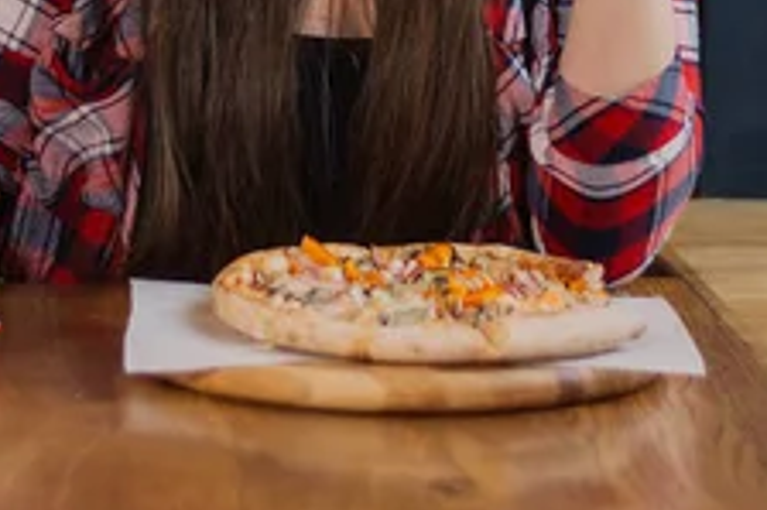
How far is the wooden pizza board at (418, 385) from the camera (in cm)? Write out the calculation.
Endpoints: (172, 381), (653, 381)
Actual size ≈ 27.8 cm
Size in pixels = 653 - 172 = 481 px
Focal length ≈ 3240 px
Depth = focal length × actual size / size in pixels = 3240 × 27.8 / 481 = 187.3 cm
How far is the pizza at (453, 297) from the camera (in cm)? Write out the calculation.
Endpoints: (211, 310), (643, 321)
Actual size ≈ 26.1 cm
Size in pixels = √((643 - 211)² + (321 - 310)²) = 432 px
Depth = focal length × actual size / size in pixels = 3240 × 26.1 / 432 = 195.8 cm
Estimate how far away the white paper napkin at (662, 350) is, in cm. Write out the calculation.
Endpoints: (126, 328), (689, 332)
Actual size ≈ 34.5 cm
Size in pixels = √((689 - 126)² + (332 - 328)²) = 563 px
Depth = focal length × actual size / size in pixels = 3240 × 34.5 / 563 = 198.5 cm
